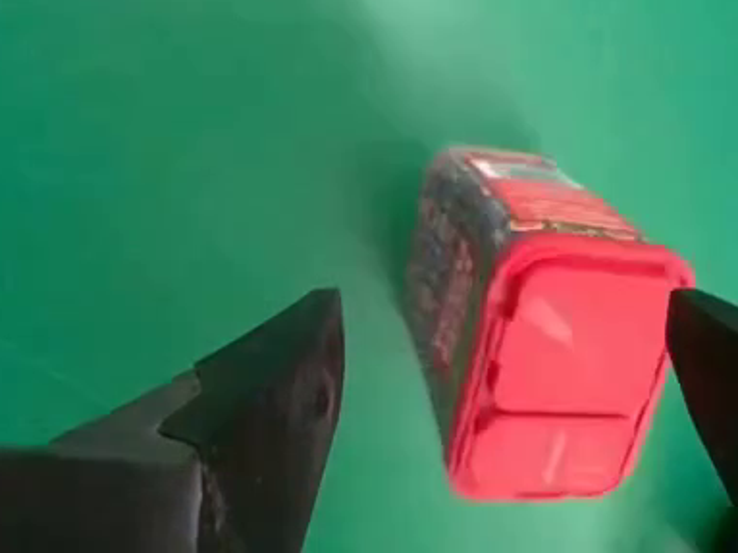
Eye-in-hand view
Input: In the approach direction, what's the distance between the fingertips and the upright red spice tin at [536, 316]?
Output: roughly 13 millimetres
